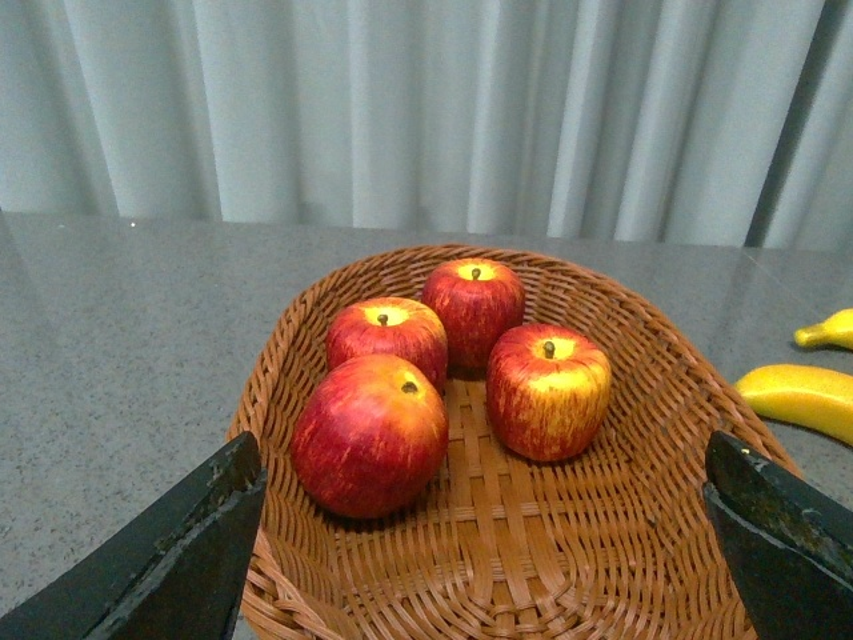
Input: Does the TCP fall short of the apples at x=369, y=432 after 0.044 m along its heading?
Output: Yes.
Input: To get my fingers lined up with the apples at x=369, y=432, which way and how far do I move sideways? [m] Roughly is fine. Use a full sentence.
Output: Lining my fingers up with the apples at x=369, y=432 takes a sideways move of 0.03 m to the left.
